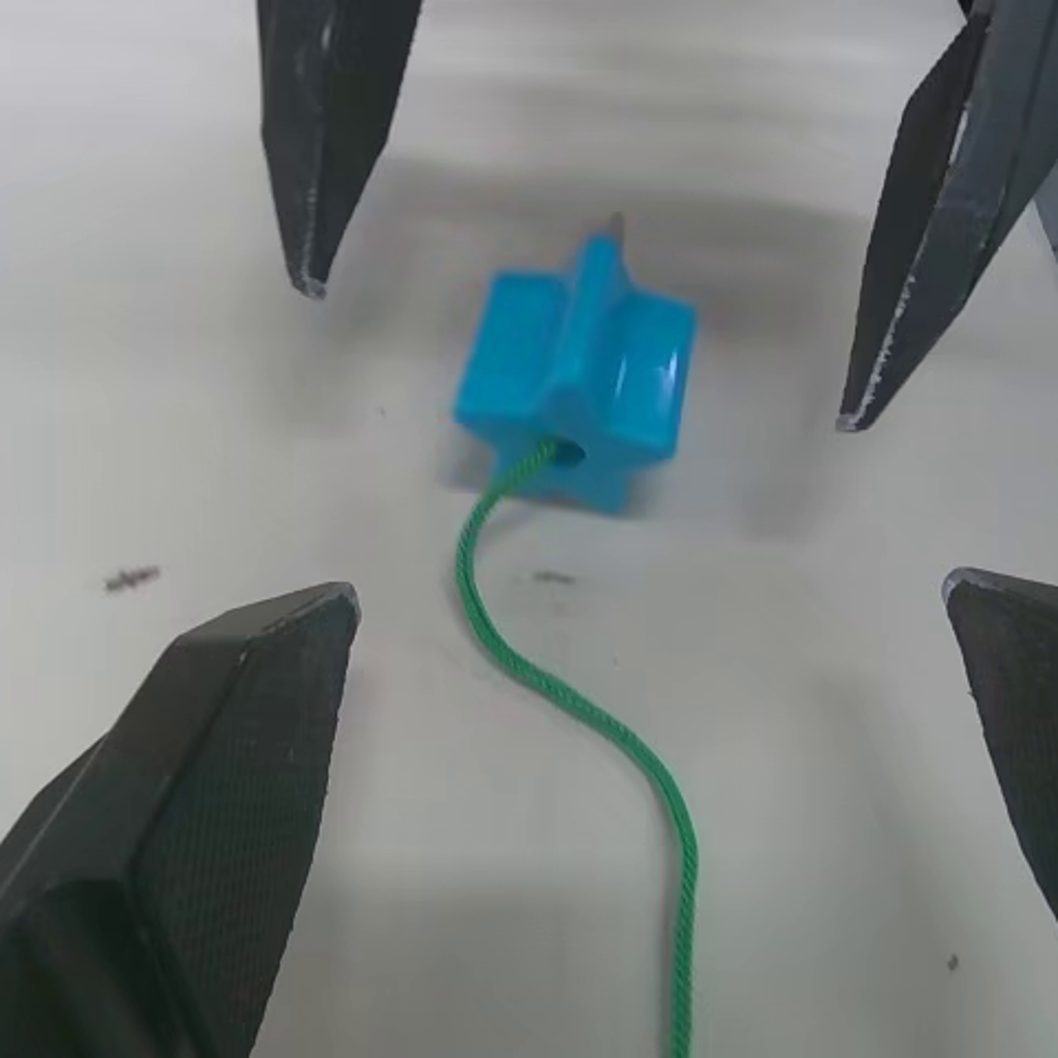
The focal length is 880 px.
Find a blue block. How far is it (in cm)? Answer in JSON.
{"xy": [583, 353], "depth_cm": 11.4}
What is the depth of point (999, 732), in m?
0.09
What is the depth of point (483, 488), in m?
0.14
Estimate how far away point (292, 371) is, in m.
0.14
